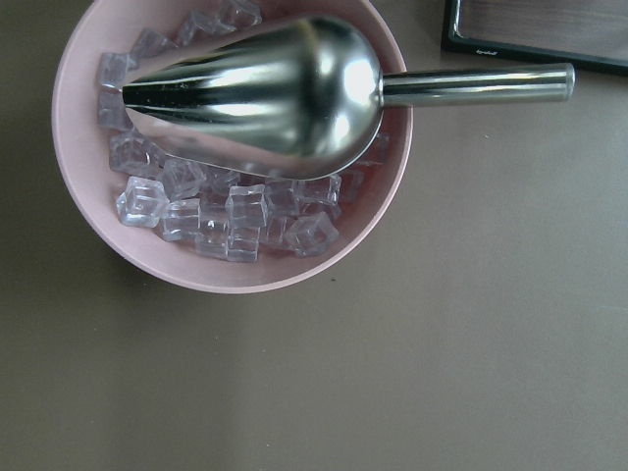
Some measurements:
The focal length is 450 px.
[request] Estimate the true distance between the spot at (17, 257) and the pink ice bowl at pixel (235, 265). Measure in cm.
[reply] 18 centimeters
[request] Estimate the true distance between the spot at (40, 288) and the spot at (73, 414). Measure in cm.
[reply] 10 centimeters
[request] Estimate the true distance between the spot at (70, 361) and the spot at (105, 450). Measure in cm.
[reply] 7 centimeters
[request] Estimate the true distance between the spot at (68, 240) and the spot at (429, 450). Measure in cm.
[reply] 32 centimeters
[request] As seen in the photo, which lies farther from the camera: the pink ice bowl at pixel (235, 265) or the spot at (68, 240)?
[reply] The spot at (68, 240)
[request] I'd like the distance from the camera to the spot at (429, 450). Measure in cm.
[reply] 35 centimeters
